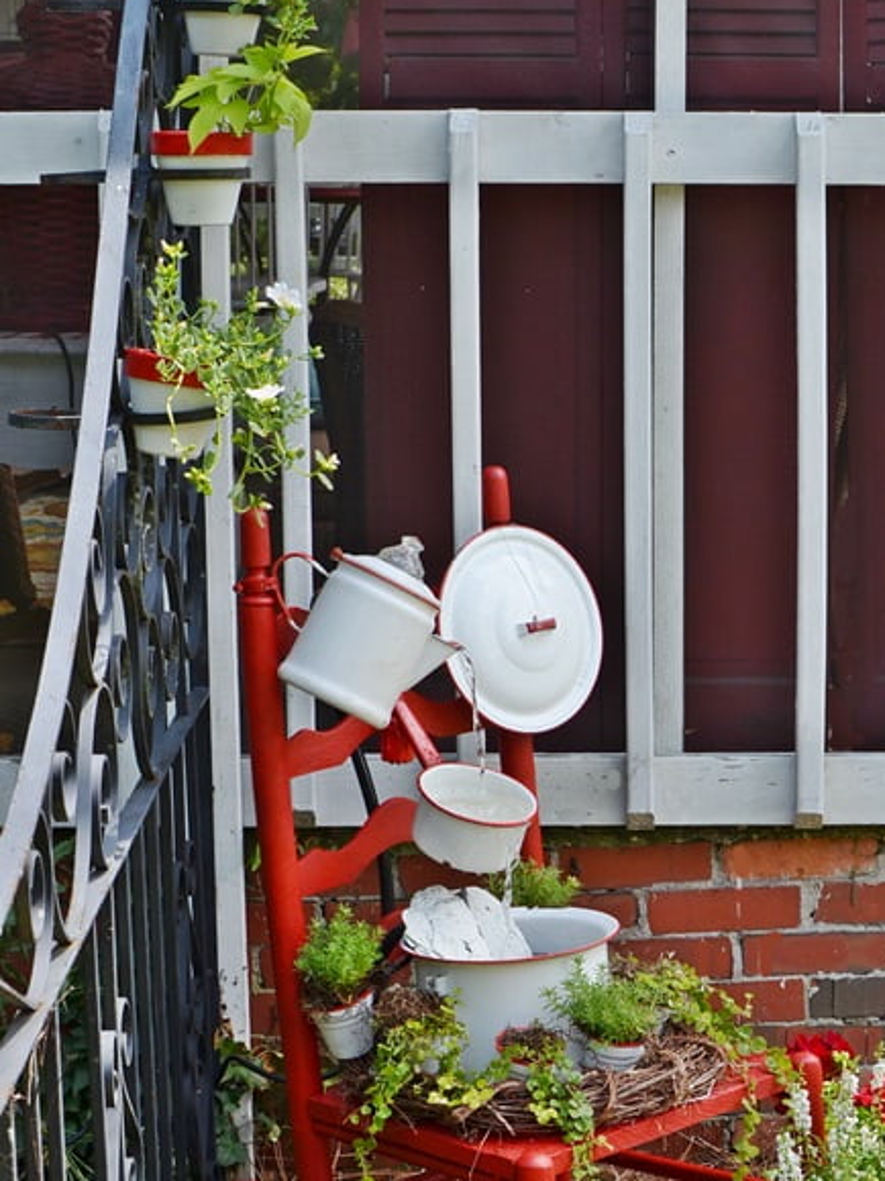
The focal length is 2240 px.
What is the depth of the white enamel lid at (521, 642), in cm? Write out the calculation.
Opposite edges: (521, 526), (521, 735)
Real span: about 32.1 cm
Span in the image = 735 - 526 = 209 px
Distance from the camera = focal length * real span / span in the image = 2240 * 32.1 / 209 = 344.0 cm
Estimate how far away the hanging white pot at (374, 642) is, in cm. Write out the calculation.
Opposite edges: (414, 576), (341, 714)
Real span: about 21.9 cm
Span in the image = sqrt((414 - 341)^2 + (714 - 576)^2) = 156 px
Distance from the camera = focal length * real span / span in the image = 2240 * 21.9 / 156 = 314.5 cm
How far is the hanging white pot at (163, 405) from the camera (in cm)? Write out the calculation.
Opposite edges: (150, 350), (151, 457)
Real span: about 14.4 cm
Span in the image = sqrt((151 - 150)^2 + (457 - 350)^2) = 107 px
Distance from the camera = focal length * real span / span in the image = 2240 * 14.4 / 107 = 301.5 cm
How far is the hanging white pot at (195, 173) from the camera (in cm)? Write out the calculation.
Opposite edges: (150, 162), (251, 162)
Real span: about 14.5 cm
Span in the image = 251 - 150 = 101 px
Distance from the camera = focal length * real span / span in the image = 2240 * 14.5 / 101 = 321.6 cm
